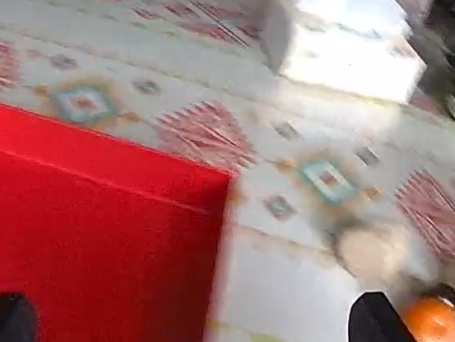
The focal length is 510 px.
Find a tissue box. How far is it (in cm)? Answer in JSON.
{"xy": [312, 50], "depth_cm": 43.2}
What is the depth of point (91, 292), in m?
0.244
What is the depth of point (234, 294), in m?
0.268
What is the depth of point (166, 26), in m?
0.486
